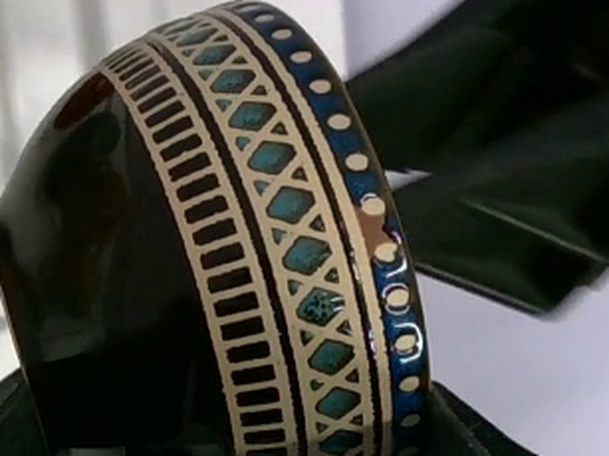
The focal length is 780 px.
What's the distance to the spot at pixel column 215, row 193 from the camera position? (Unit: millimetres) About 117 mm.
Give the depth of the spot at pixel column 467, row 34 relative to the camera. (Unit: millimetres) Roughly 221 mm.
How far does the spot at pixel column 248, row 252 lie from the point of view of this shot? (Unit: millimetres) 115 mm, roughly.
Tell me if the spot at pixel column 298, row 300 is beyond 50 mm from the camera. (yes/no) Yes.
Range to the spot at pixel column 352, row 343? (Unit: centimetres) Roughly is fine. 12 cm.
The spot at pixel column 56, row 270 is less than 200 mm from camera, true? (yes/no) Yes.
